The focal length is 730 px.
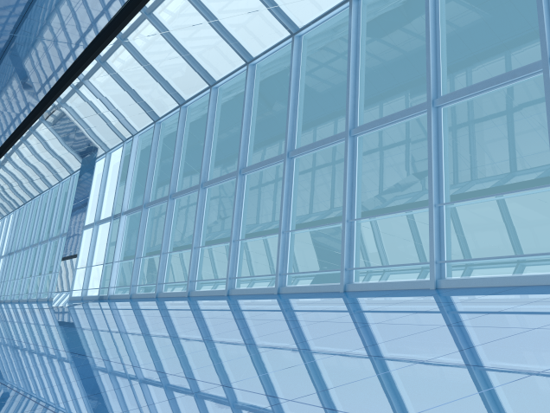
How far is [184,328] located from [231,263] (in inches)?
197

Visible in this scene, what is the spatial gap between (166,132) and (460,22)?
75.5 feet

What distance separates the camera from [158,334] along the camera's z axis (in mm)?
9758

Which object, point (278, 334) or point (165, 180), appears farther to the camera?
point (165, 180)

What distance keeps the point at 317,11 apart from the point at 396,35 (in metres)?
37.1

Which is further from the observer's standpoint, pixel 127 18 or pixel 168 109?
pixel 168 109

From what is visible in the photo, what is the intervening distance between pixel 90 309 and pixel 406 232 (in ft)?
94.0

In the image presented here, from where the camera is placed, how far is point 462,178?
47692 millimetres

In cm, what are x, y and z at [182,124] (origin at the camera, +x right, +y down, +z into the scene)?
(-239, -207, 1907)

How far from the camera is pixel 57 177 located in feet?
94.0

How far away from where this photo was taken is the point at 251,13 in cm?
1043

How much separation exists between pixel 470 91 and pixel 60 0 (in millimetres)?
5156

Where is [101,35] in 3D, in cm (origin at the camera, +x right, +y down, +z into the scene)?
(-224, -213, 921)

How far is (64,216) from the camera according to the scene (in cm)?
2935

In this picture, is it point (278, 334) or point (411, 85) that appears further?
point (411, 85)

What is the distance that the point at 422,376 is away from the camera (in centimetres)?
479

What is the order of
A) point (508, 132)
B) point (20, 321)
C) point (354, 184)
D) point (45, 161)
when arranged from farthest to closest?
point (508, 132) → point (45, 161) → point (20, 321) → point (354, 184)

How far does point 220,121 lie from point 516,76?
31688 millimetres

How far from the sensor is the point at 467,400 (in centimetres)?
406

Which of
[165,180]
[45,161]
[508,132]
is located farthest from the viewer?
[508,132]

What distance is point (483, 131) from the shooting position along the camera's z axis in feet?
162

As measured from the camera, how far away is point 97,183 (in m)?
22.4

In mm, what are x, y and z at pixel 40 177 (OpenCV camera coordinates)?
(-8178, -949, 25944)
